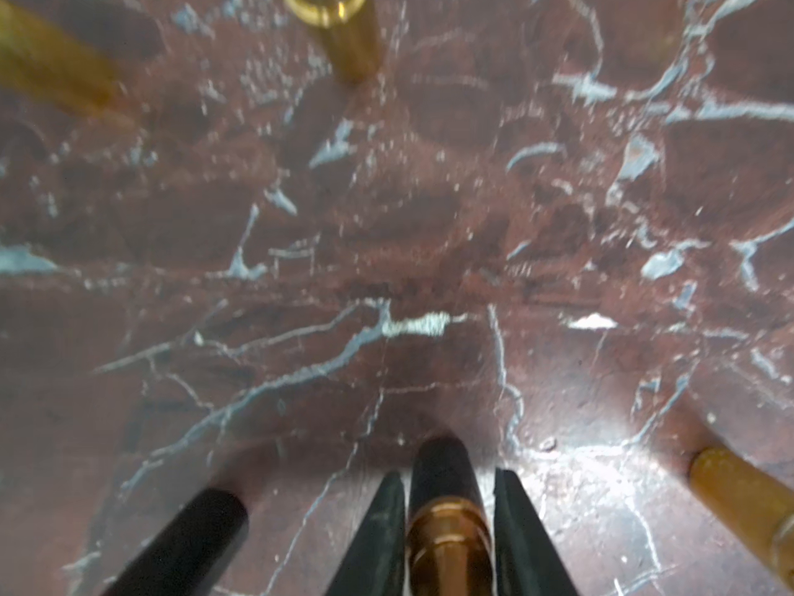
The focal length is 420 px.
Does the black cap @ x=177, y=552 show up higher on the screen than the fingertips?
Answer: no
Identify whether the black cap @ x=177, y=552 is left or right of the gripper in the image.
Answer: left
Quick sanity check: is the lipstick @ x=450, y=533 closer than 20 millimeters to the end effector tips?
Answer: yes
